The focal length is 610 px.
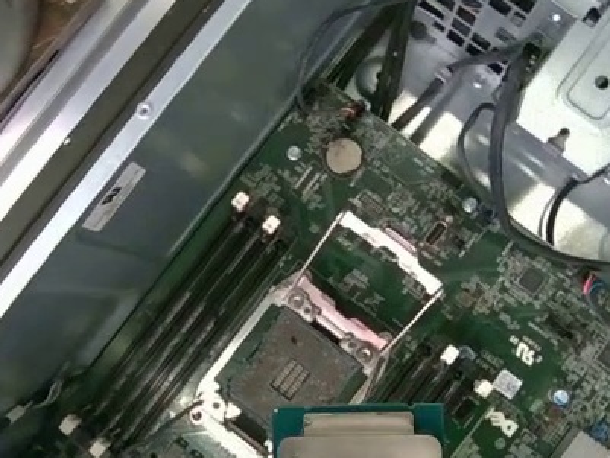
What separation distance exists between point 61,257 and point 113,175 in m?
0.05

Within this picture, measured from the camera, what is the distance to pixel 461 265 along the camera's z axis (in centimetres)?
32.7

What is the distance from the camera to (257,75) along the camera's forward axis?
269mm

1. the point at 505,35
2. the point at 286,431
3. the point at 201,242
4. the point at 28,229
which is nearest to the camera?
the point at 286,431

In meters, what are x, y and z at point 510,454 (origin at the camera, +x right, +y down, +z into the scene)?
(0.110, 0.120, 0.312)

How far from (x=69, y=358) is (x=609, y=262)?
28.5cm

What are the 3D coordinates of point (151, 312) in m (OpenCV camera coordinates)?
(-0.084, 0.046, 0.331)

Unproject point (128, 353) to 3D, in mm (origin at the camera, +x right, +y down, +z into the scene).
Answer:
(-95, 67, 324)

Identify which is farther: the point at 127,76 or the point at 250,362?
the point at 250,362

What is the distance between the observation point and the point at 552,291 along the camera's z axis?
0.32 meters

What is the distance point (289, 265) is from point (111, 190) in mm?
130

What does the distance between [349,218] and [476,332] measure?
0.09 meters

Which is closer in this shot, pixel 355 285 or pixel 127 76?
pixel 127 76

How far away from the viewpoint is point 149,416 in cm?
32.0

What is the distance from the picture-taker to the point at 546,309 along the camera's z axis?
0.32 meters

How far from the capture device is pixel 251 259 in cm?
32.9

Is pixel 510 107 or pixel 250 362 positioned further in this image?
pixel 250 362

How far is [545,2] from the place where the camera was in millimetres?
265

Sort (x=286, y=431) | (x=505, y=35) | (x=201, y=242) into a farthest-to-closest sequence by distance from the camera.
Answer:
(x=201, y=242), (x=505, y=35), (x=286, y=431)

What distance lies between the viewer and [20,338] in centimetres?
23.9

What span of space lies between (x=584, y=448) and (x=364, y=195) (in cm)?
17.6

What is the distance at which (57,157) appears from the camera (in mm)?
189

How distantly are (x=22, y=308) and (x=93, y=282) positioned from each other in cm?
4.4
